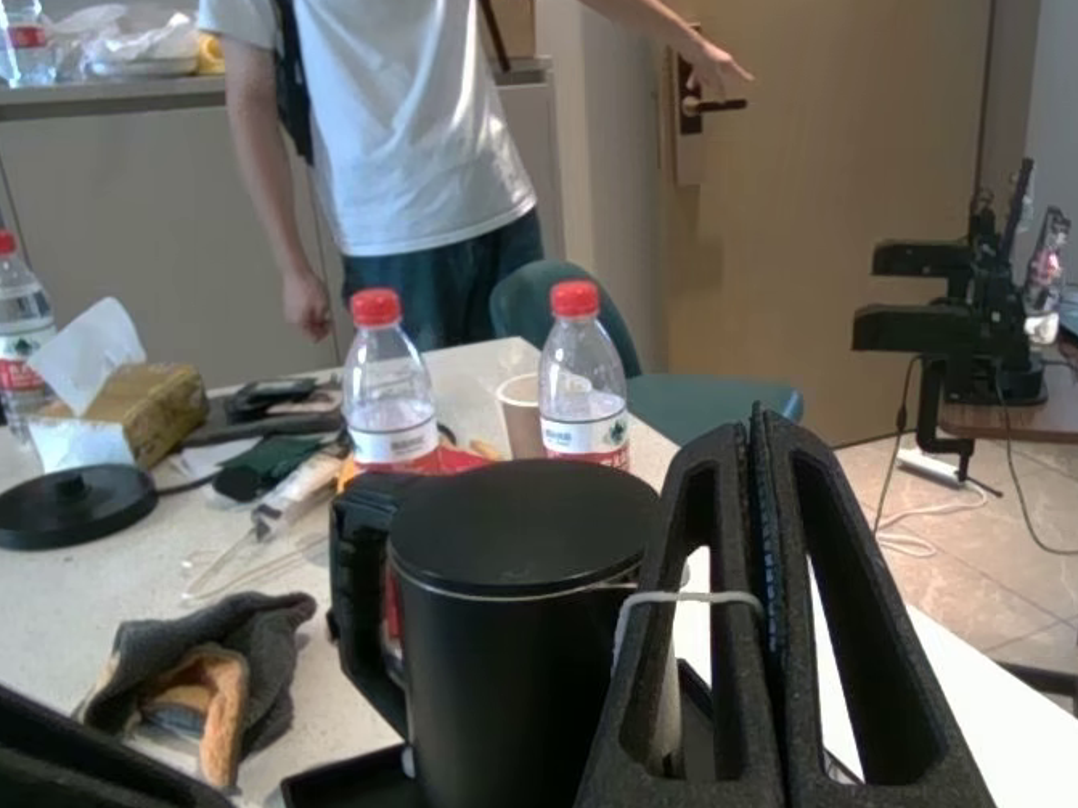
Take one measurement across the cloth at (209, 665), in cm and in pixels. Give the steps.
Actual span ≈ 10.8 cm
Edge pixels: (123, 625), (292, 704)
Span in pixels = √((292 − 123)² + (704 − 625)²) = 187 px
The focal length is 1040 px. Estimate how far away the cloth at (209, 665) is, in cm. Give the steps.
Distance = focal length × actual span ÷ span in pixels = 1040 × 10.8 ÷ 187 = 60.1 cm
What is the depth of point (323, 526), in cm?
87.2
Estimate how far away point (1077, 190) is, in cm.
310.5
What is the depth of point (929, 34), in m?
2.532
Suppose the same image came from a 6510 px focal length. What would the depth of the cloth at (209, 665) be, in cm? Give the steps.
Distance = focal length × actual span ÷ span in pixels = 6510 × 10.8 ÷ 187 = 376.0 cm
